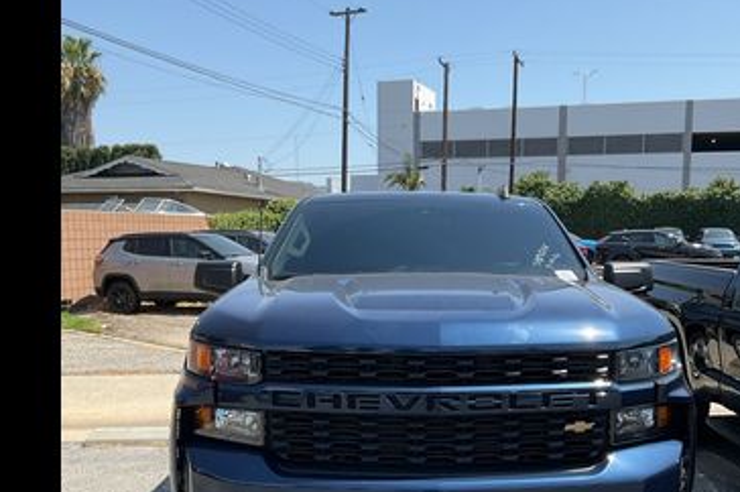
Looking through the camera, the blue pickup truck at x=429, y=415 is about 351.8 cm away.
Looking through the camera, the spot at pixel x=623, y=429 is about 369.3 cm away.
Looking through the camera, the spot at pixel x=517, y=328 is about 361.8 cm away.
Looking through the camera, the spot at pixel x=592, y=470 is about 357.3 cm away.
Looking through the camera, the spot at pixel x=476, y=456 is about 355.9 cm away.
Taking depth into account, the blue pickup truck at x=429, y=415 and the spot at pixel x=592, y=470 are 62.3 cm apart.
